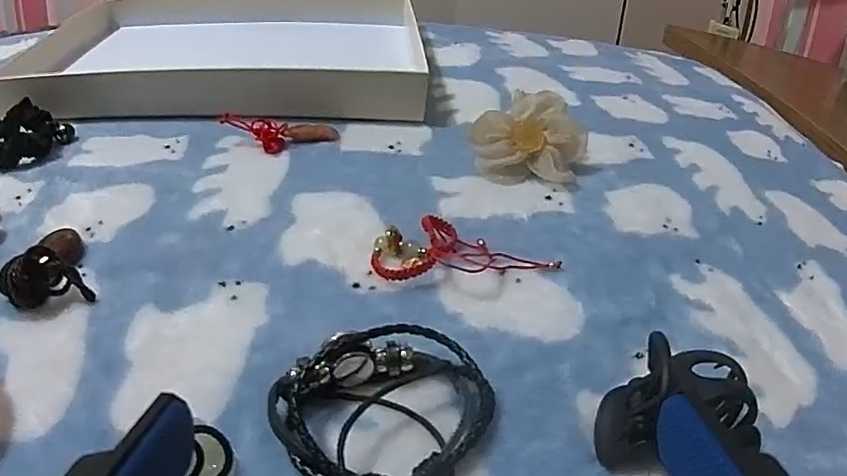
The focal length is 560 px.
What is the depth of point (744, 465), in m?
0.075
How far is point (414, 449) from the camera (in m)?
0.167
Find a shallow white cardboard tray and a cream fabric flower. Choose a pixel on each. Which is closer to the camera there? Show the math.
Shallow white cardboard tray: at (286, 47), depth ≈ 47.2 cm
Cream fabric flower: at (535, 137), depth ≈ 31.2 cm
Depths: 31.2 < 47.2
Closer: cream fabric flower
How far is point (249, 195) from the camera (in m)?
0.277
